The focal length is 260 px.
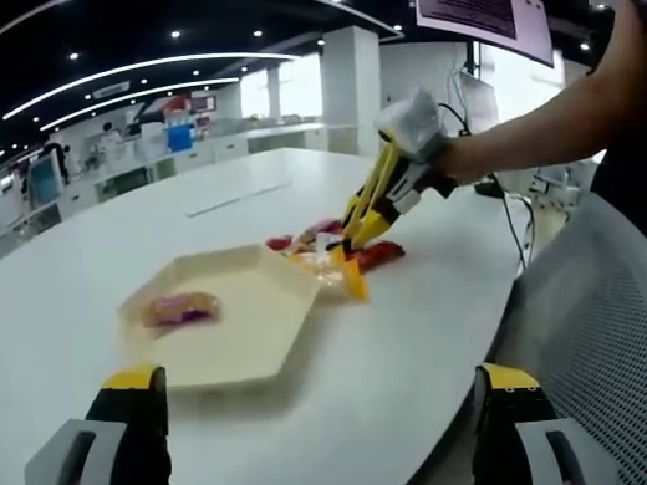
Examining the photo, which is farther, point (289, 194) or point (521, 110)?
point (521, 110)

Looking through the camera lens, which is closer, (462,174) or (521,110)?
(462,174)

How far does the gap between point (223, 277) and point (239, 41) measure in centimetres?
568.4

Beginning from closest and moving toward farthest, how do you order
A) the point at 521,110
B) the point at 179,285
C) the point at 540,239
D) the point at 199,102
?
the point at 179,285, the point at 540,239, the point at 521,110, the point at 199,102

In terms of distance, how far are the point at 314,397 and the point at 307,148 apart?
3.220m

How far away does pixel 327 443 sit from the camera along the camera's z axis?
0.464ft

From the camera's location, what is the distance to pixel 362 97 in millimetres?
3956

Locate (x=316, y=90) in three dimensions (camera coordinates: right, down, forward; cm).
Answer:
(-13.1, -314.5, 478.4)

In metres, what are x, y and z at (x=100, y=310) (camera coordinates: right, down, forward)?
(-0.302, 0.087, 0.251)

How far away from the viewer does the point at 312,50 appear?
14.854 feet

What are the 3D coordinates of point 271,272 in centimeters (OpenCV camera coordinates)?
(-6.0, 3.5, 30.4)

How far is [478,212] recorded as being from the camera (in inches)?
20.26

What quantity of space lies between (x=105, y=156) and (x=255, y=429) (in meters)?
2.518

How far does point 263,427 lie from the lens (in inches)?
5.99

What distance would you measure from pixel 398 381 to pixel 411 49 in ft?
18.316

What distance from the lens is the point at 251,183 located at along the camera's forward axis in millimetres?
733

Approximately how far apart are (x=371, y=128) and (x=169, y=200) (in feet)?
14.101

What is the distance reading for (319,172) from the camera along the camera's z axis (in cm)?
81.4

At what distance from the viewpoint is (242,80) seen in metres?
5.440

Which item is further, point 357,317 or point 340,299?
point 340,299

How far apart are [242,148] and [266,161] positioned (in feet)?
5.716

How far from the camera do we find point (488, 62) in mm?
2886

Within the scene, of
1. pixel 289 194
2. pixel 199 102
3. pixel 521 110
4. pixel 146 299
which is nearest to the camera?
pixel 146 299
